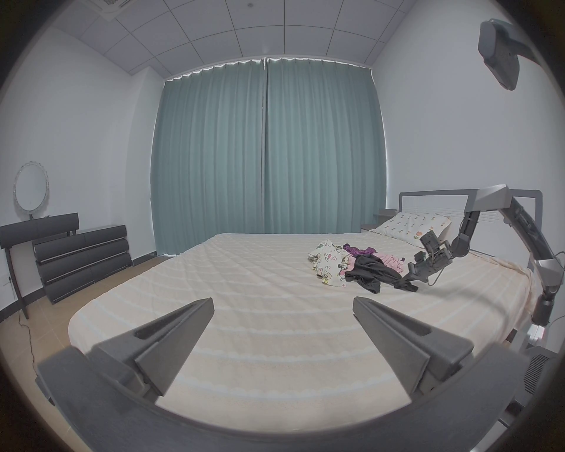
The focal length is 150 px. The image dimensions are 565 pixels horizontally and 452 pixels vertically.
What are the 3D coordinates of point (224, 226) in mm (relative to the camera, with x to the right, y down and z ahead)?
(-729, 4, 1857)

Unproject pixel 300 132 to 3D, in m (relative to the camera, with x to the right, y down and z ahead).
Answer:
(0.230, -1.152, 1.695)

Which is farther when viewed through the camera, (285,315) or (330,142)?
(330,142)

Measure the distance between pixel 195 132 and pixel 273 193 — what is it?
4.519ft

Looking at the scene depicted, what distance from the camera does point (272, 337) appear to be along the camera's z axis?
0.300 metres

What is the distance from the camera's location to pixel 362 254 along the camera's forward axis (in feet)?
2.242

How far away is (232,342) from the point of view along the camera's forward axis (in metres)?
0.278

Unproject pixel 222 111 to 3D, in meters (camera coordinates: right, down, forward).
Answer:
(-0.790, -1.519, 1.642)

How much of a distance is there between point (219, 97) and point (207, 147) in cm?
76.2

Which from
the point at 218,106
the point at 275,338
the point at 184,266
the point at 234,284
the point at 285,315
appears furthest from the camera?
the point at 218,106

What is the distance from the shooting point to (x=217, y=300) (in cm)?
42.4

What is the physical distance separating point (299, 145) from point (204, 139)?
4.036 feet

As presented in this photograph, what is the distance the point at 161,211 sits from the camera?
1838 millimetres

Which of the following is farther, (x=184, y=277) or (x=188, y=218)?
(x=188, y=218)

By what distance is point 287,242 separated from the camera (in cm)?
117.3

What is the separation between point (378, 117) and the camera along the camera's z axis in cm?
161.2

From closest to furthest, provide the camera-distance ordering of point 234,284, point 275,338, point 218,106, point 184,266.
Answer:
point 275,338, point 234,284, point 184,266, point 218,106

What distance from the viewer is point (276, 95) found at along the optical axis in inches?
63.50

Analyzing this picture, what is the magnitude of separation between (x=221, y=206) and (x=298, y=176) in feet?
3.358

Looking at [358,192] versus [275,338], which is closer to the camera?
[275,338]

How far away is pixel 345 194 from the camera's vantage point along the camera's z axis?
1.805m

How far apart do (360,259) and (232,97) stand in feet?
7.670

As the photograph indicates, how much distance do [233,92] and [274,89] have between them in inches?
21.69
